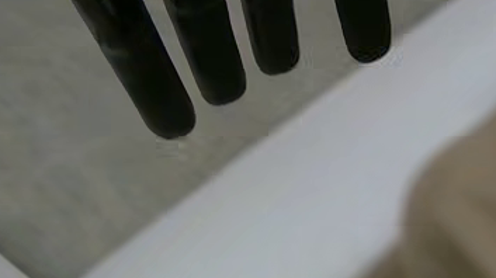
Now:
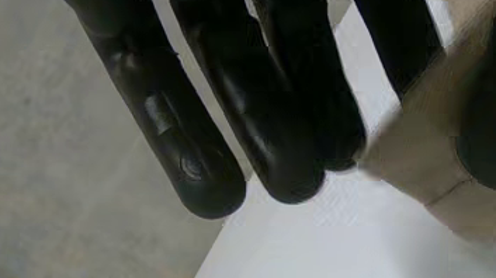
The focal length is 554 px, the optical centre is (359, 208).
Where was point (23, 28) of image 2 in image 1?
[70, 10]
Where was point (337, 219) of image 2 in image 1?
[264, 247]
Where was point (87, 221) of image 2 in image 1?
[47, 172]
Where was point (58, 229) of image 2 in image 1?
[19, 169]
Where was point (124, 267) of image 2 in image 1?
[59, 220]
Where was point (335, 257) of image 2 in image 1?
[254, 271]
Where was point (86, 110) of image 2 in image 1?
[89, 88]
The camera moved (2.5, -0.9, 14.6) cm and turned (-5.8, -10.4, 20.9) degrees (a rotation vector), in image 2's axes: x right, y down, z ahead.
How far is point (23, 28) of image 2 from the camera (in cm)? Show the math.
In image 1: (70, 10)
Lens distortion: small
Corrected for the turn = (70, 10) rotated by (5.8, 10.4, -20.9) degrees = (123, 60)
Parallax in x = 123 - 23 = 100 px
Pixels from centre = 123 - 359 = -236 px
Depth = (focal length · move right - pixels from centre · move ahead) / parallax = (554 · 2.5 - (-236) · 14.6) / 100 = (1385 - (-3445.6)) / 100 = 4830.6 / 100 = 48.3 cm
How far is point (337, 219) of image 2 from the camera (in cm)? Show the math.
In image 1: (264, 247)
Lens distortion: small
Corrected for the turn = (264, 247) rotated by (5.8, 10.4, -20.9) degrees = (373, 205)
Parallax in x = 373 - 337 = 36 px
Pixels from centre = 373 - 359 = 14 px
Depth = (focal length · move right - pixels from centre · move ahead) / parallax = (554 · 2.5 - 14 · 14.6) / 36 = (1385 - 204.4) / 36 = 1180.6 / 36 = 32.8 cm
